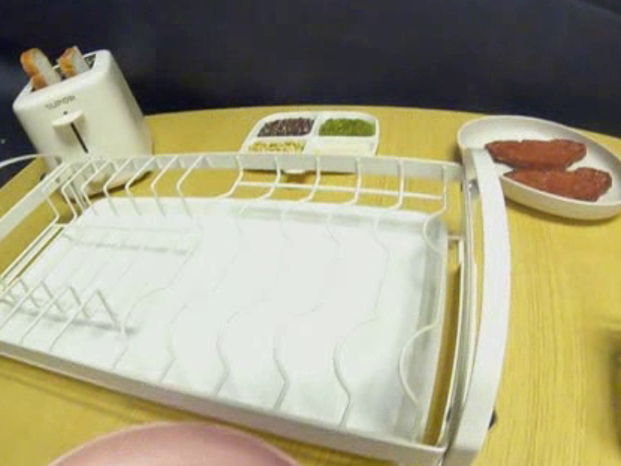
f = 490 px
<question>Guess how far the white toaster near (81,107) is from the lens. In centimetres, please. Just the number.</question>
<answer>47.7</answer>
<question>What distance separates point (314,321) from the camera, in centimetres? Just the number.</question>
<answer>32.5</answer>
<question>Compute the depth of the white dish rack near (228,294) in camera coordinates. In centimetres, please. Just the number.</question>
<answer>35.5</answer>
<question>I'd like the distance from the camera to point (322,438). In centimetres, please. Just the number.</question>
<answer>20.2</answer>
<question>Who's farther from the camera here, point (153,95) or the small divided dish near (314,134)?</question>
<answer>point (153,95)</answer>
